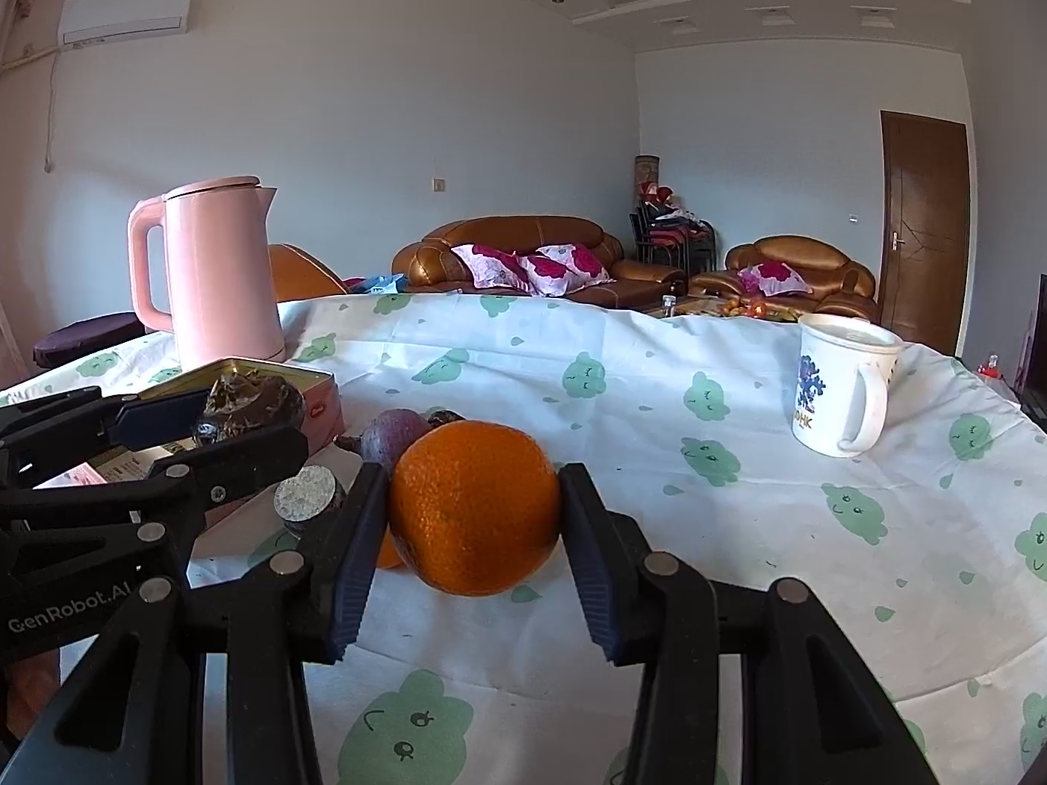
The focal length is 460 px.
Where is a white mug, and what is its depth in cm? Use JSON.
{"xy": [847, 358], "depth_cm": 24.7}
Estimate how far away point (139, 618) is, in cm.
5.2
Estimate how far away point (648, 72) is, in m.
3.905
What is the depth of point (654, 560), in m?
0.076
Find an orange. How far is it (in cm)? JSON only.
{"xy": [474, 490], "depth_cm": 10.2}
